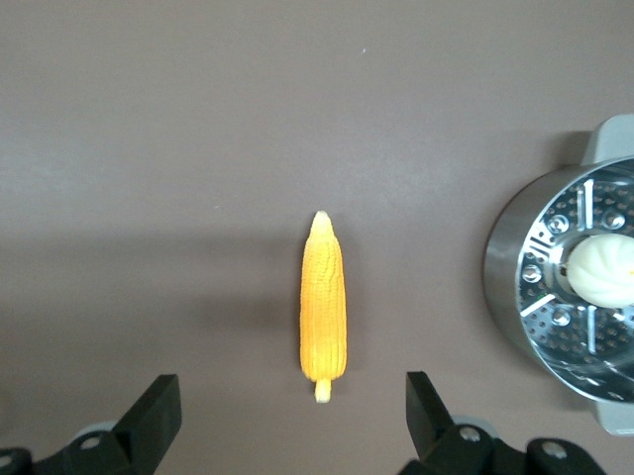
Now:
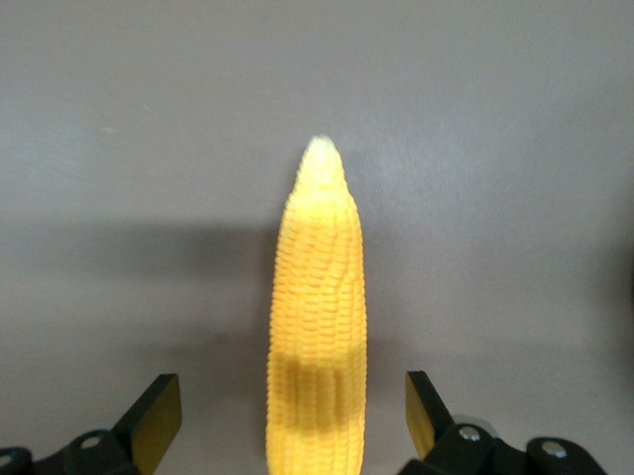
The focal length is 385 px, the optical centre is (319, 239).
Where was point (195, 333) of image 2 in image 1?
[262, 306]
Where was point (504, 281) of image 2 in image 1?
[417, 274]
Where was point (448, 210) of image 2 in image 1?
[386, 240]
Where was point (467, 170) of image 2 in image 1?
[395, 220]
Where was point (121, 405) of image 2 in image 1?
[225, 344]
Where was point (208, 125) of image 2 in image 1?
[265, 202]
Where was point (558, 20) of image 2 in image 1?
[437, 144]
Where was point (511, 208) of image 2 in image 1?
[419, 237]
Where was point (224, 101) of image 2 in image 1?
[273, 190]
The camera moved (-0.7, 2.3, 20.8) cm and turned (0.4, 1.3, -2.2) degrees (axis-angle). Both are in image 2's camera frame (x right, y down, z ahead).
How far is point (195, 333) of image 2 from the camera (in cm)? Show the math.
In image 1: (262, 306)
Lens distortion: small
Without the rotation = (262, 306) rotated by (-0.4, -1.3, 2.2) degrees = (250, 307)
Disparity in x = 250 − 195 = 55 px
Pixels from centre = 250 − 319 = -69 px
Depth = (focal length × move right − pixels from centre × move ahead) / disparity = (385 × (-0.7) − (-69) × 20.8) / 55 = (-269.5 − (-1435.2)) / 55 = 1165.7 / 55 = 21.2 cm
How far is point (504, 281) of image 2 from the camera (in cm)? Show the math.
In image 1: (417, 274)
Lens distortion: small
Without the rotation = (417, 274) rotated by (-0.4, -1.3, 2.2) degrees = (406, 280)
Disparity in x = 406 − 504 = -98 px
Pixels from centre = 406 − 319 = 87 px
Depth = (focal length × move right − pixels from centre × move ahead) / disparity = (385 × (-0.7) − 87 × 20.8) / (-98) = (-269.5 − 1809.6) / (-98) = -2079.1 / (-98) = 21.2 cm
